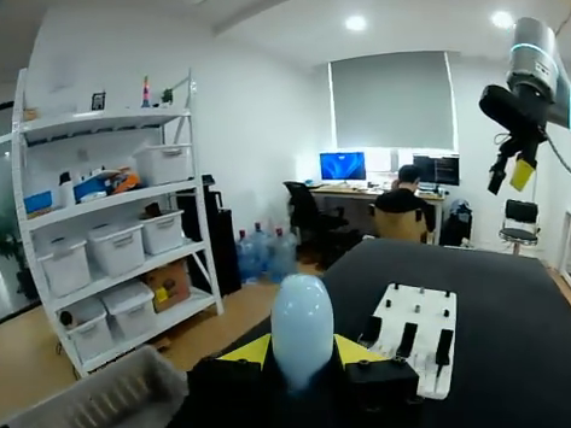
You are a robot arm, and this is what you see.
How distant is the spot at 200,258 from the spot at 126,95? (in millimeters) ~1417 mm
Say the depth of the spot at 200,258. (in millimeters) ~1823 mm
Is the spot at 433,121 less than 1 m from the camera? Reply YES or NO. NO
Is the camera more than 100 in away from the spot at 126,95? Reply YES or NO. NO
